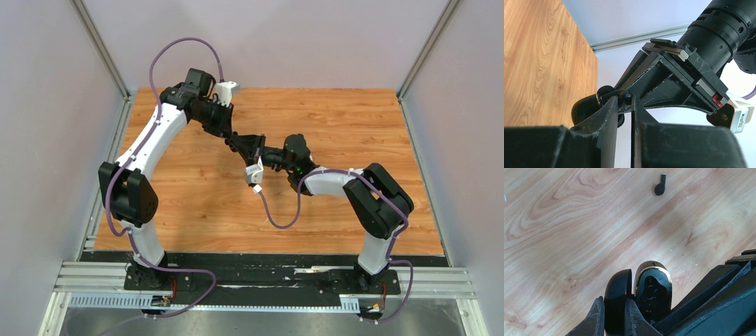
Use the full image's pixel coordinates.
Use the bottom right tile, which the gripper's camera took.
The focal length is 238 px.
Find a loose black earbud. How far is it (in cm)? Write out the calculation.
Location: (660, 184)
Endpoints: (658, 196), (661, 174)
Size in pixels = sqrt((661 - 658)^2 + (196 - 174)^2) = 22 px
True size: about 3.2 cm
Distance = focal length * true size / size in pixels = 238 * 3.2 / 22 = 34.6 cm
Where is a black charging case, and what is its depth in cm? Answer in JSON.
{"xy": [618, 292], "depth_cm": 13.4}
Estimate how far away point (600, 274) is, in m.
0.343
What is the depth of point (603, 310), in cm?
12.4
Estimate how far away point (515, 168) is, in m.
0.282
